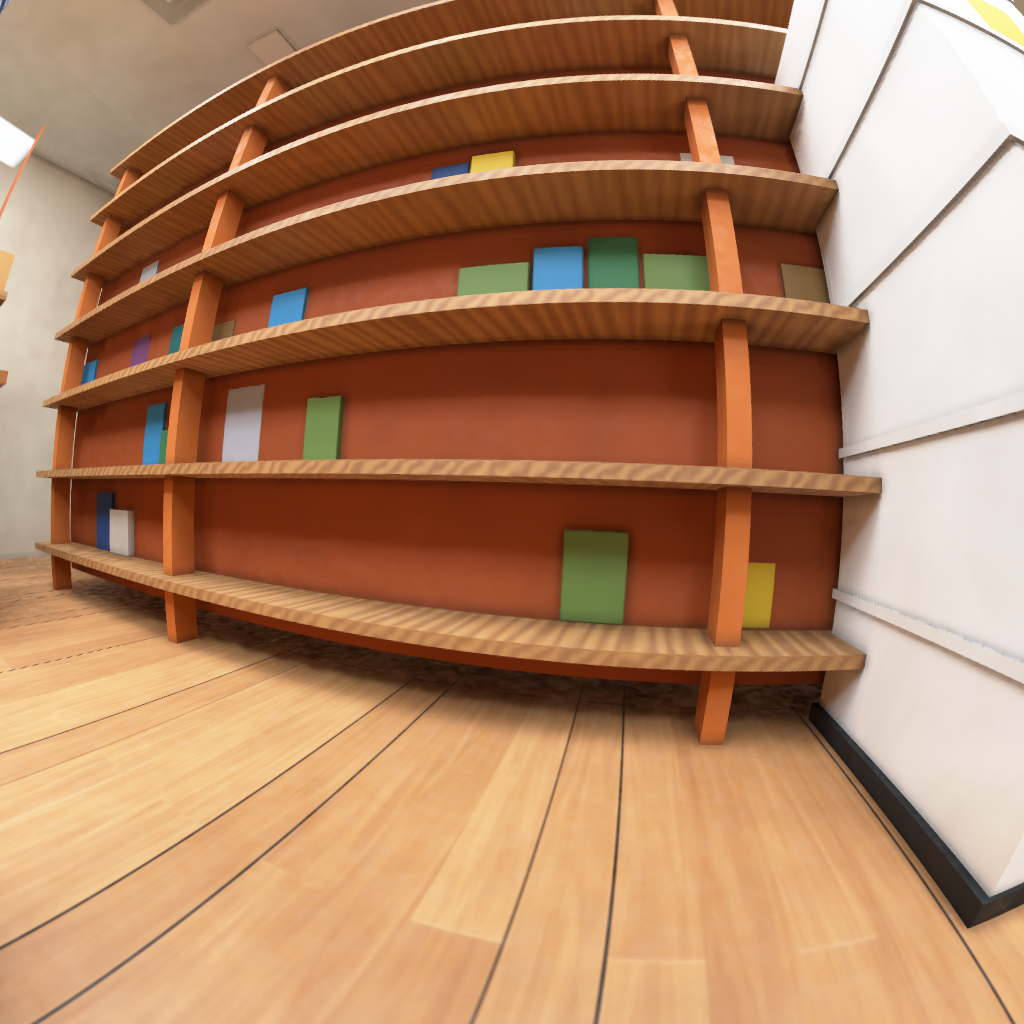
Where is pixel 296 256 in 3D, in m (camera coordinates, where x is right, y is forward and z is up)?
(-0.771, 1.383, 0.914)

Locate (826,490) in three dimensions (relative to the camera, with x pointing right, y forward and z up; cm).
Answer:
(69.1, 87.1, 4.7)

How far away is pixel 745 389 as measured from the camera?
95.5 cm

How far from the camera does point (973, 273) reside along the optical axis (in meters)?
0.416

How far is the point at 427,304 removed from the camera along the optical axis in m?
1.060

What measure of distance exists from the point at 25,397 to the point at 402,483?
3773 mm

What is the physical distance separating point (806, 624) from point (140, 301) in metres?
2.808

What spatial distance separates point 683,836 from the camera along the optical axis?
0.636m

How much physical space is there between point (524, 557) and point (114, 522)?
1.973 m

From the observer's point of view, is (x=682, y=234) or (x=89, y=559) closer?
(x=682, y=234)

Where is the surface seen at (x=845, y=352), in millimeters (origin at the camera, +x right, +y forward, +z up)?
(872, 962, 417)

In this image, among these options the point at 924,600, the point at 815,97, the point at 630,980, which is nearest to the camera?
the point at 630,980

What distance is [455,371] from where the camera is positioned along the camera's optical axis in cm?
129.6

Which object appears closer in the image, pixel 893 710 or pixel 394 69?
pixel 893 710

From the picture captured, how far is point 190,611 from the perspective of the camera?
1457 mm

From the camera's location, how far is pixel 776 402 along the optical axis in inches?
42.85

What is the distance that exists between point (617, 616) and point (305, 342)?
1.182 meters

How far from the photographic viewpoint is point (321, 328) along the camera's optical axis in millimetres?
1140

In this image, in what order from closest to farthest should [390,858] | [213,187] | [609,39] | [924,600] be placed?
[390,858]
[924,600]
[609,39]
[213,187]

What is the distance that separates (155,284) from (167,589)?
4.093 feet

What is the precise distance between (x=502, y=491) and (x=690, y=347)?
64.6 cm

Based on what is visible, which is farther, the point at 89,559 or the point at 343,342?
the point at 89,559

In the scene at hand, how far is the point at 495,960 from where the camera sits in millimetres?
387
